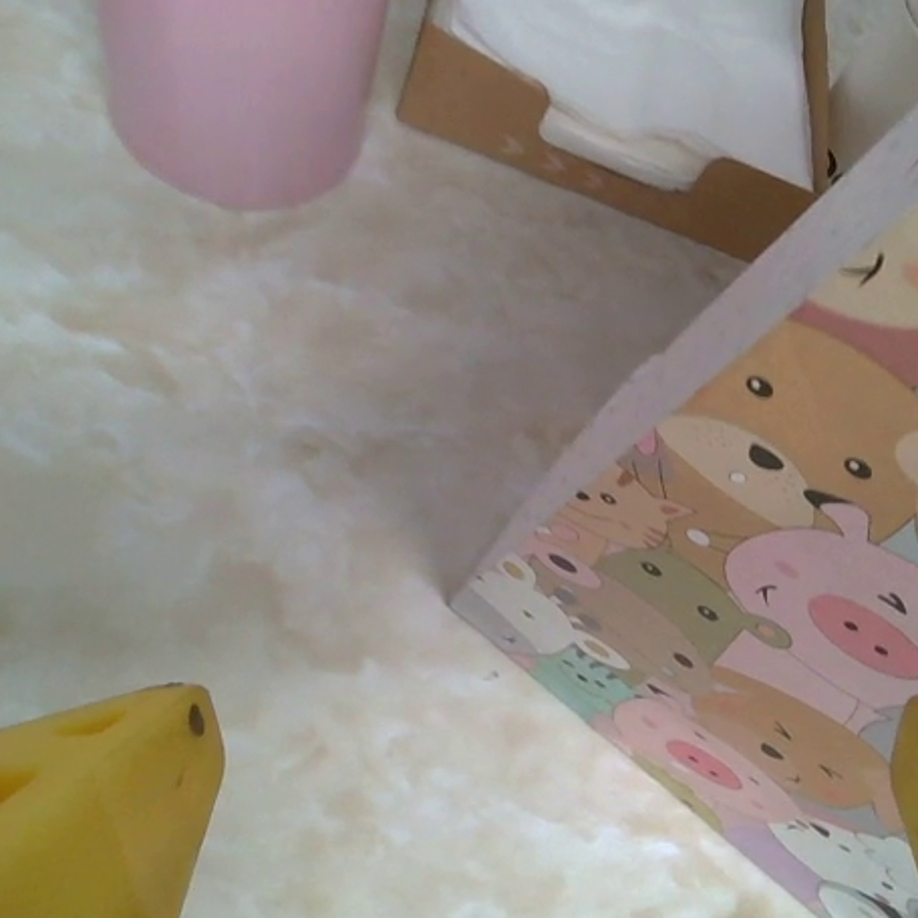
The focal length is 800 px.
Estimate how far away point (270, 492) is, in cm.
29.0
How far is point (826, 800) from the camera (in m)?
0.229
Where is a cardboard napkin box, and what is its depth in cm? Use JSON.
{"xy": [470, 101], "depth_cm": 35.9}
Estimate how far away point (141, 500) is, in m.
0.273
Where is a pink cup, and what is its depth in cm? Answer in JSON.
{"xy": [240, 53], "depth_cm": 26.3}
